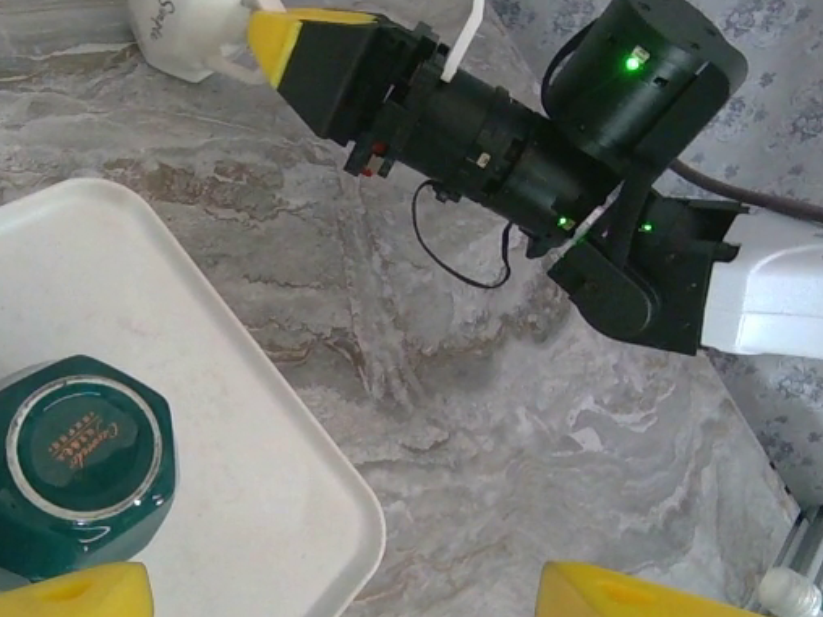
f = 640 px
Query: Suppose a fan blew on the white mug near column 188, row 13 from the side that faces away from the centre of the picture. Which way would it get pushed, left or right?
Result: Right
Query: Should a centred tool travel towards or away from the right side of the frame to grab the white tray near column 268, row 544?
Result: Away from
